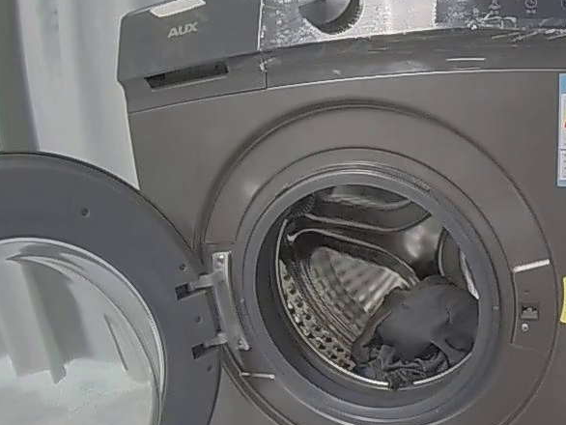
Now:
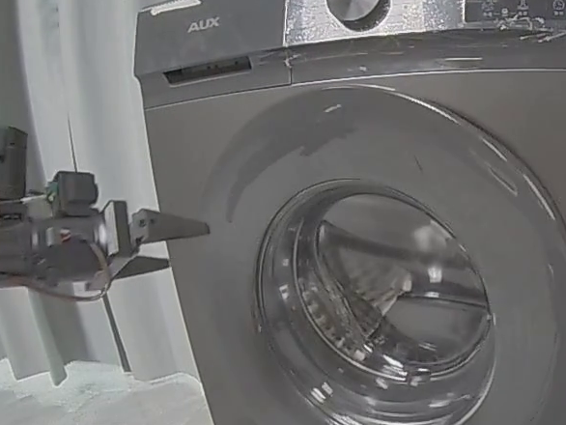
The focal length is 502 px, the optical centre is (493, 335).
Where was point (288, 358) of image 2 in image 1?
[273, 361]
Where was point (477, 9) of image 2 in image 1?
[448, 9]
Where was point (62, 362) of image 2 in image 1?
[61, 360]
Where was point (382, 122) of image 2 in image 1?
[355, 125]
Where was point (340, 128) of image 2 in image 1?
[314, 132]
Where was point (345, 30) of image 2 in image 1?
[317, 33]
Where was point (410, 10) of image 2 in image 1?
[382, 11]
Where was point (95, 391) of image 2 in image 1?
[96, 389]
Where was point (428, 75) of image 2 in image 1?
[400, 78]
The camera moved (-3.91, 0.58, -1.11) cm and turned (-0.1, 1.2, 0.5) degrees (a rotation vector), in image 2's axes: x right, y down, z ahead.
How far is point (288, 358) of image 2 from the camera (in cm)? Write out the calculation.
Same point in image 1: (273, 361)
Lens distortion: too large to triangulate
Estimated depth ≈ 61.9 cm
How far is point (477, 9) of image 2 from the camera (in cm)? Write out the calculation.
Same point in image 1: (448, 9)
Lens distortion: too large to triangulate
Estimated depth ≈ 43.4 cm
